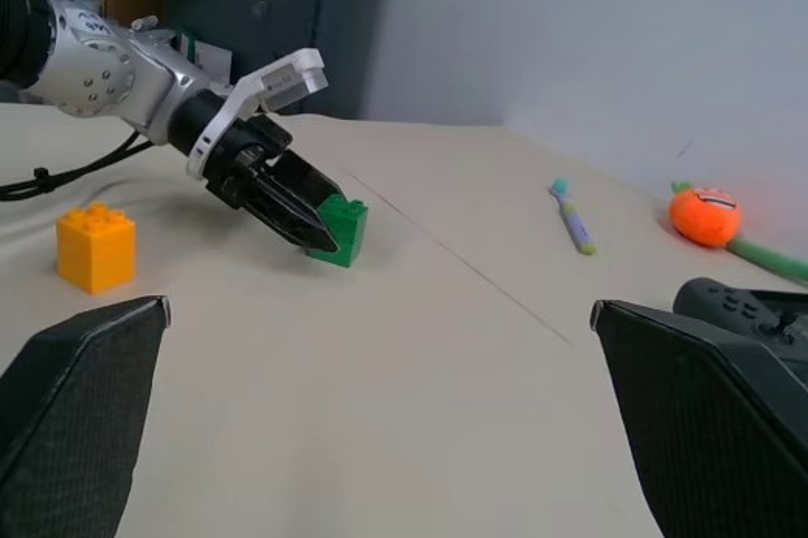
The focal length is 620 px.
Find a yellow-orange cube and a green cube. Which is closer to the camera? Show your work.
Yellow-orange cube: pixel (97, 237), depth ≈ 32.9 cm
Green cube: pixel (345, 216), depth ≈ 41.5 cm
Depths: 32.9 < 41.5
Closer to the camera: yellow-orange cube
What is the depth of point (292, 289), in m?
0.38
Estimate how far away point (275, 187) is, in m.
0.39
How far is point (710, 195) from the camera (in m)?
0.67
